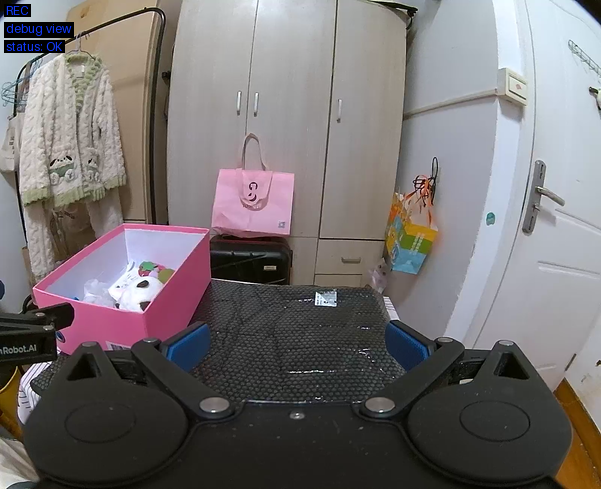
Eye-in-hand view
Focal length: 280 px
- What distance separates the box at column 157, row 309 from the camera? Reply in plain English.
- Relative to the camera, the box at column 157, row 309 sits at a depth of 29.0 cm.
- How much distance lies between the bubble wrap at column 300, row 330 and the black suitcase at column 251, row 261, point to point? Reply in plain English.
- The real-world distance between the bubble wrap at column 300, row 330 and the black suitcase at column 251, row 261 is approximately 66.1 cm.
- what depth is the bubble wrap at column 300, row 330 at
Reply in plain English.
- Relative to the camera, the bubble wrap at column 300, row 330 sits at a depth of 43.0 cm.
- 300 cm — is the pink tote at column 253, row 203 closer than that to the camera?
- yes
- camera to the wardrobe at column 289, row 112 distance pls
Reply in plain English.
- Seen from the camera, the wardrobe at column 289, row 112 lies at a depth of 105.2 cm.
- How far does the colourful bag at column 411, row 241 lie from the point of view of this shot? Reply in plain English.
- The estimated depth of the colourful bag at column 411, row 241 from the camera is 88.7 cm.
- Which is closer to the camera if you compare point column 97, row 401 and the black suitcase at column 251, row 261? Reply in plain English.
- Measured from the camera, the closer of point column 97, row 401 and the black suitcase at column 251, row 261 is point column 97, row 401.
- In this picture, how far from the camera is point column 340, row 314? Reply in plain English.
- Point column 340, row 314 is at a depth of 47.2 cm.
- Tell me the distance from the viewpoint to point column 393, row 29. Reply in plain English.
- Measured from the camera, point column 393, row 29 is 90.5 cm away.
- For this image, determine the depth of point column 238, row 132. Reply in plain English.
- The estimated depth of point column 238, row 132 from the camera is 106.3 cm.
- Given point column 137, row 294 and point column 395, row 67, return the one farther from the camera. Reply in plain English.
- Between point column 395, row 67 and point column 137, row 294, the one that lies farther from the camera is point column 395, row 67.
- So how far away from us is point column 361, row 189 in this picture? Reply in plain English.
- Point column 361, row 189 lies at roughly 122.5 cm from the camera.
